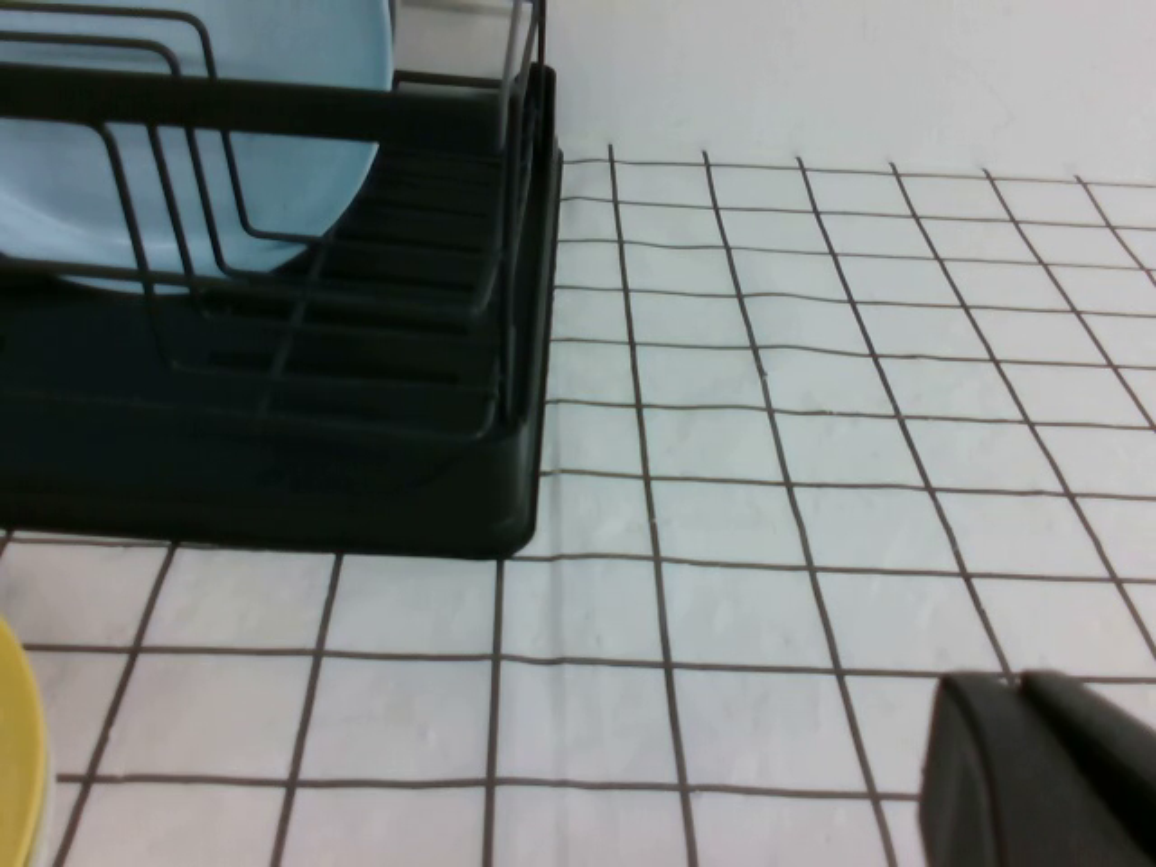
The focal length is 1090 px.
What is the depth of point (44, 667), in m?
0.32
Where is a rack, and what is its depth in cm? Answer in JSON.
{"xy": [344, 398], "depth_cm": 38.9}
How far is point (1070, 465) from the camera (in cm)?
42.9
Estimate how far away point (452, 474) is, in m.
0.35
